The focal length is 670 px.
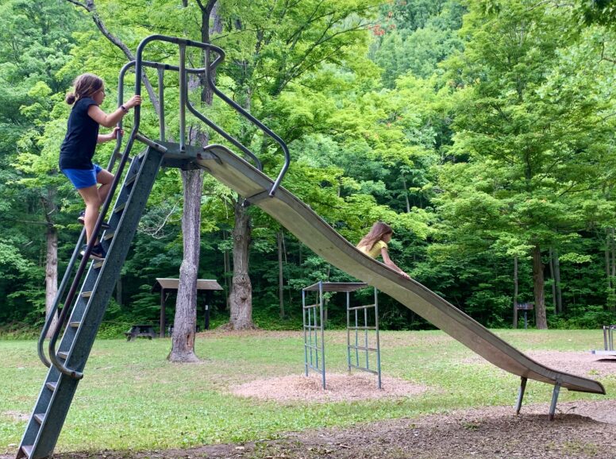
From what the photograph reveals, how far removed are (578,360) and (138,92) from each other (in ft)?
39.7

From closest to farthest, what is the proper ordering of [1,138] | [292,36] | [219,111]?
[219,111] < [292,36] < [1,138]

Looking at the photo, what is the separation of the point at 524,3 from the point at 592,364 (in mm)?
11486

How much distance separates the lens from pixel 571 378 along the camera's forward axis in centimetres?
698

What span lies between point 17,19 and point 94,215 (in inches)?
1020

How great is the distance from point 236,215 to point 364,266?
19248 mm

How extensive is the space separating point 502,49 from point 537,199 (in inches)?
248

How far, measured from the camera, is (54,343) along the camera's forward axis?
183 inches

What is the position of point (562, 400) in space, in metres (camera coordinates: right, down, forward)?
(3.49, 2.35, 9.11)

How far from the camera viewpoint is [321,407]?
30.4 ft

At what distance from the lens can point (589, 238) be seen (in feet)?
105

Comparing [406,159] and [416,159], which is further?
[416,159]

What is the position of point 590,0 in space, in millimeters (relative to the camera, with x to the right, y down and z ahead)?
(3331, -2704, 7706)

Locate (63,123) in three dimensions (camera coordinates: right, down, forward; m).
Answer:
(-5.82, -2.54, 16.30)

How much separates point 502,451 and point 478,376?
6755 mm

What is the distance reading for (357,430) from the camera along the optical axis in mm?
6996

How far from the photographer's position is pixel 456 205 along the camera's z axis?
2578 cm

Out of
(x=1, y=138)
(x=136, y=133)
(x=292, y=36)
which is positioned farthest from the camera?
(x=1, y=138)

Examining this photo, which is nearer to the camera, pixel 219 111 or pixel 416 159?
pixel 219 111

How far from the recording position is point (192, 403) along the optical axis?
9.84m

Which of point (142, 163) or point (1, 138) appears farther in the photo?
point (1, 138)

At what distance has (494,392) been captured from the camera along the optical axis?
10.2 meters

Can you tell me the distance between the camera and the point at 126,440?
268 inches
